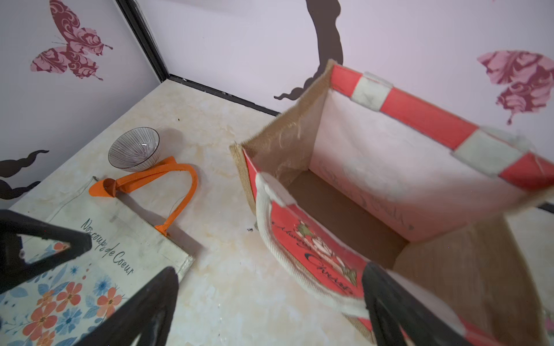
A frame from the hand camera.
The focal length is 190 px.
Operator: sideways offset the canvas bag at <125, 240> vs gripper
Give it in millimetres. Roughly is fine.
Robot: left 283 millimeters
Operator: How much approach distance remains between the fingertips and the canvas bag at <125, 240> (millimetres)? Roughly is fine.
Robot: 212 millimeters
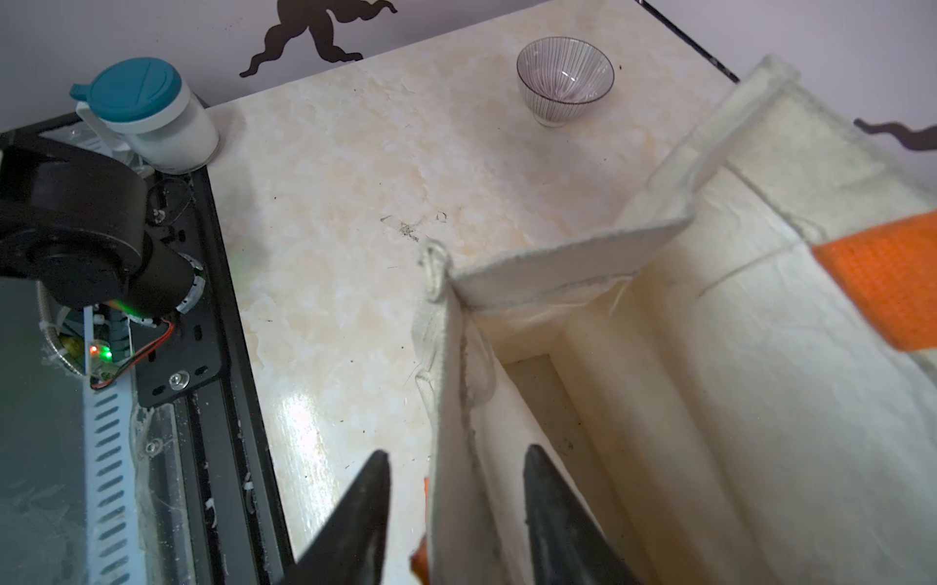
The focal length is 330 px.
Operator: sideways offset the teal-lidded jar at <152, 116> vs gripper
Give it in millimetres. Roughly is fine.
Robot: left 307 millimeters
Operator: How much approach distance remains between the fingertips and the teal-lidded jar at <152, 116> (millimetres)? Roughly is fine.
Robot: 296 millimeters
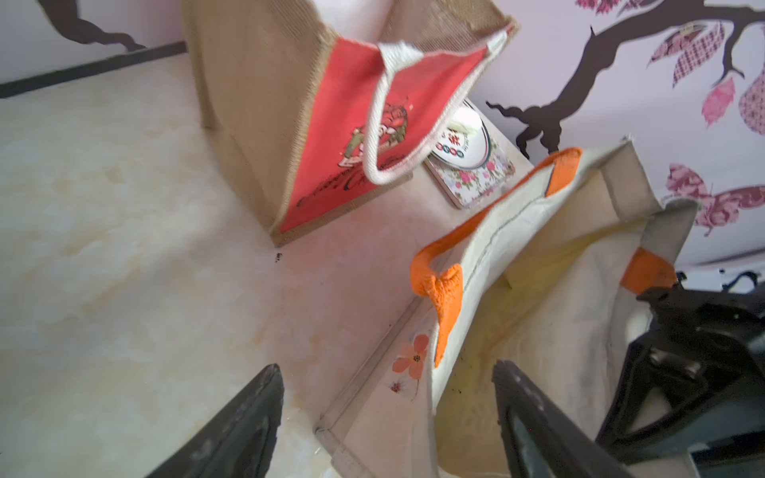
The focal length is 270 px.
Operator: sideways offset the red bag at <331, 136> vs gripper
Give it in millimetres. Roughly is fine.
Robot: left 45 millimeters
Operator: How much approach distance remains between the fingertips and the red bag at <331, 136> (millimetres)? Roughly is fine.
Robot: 169 millimeters
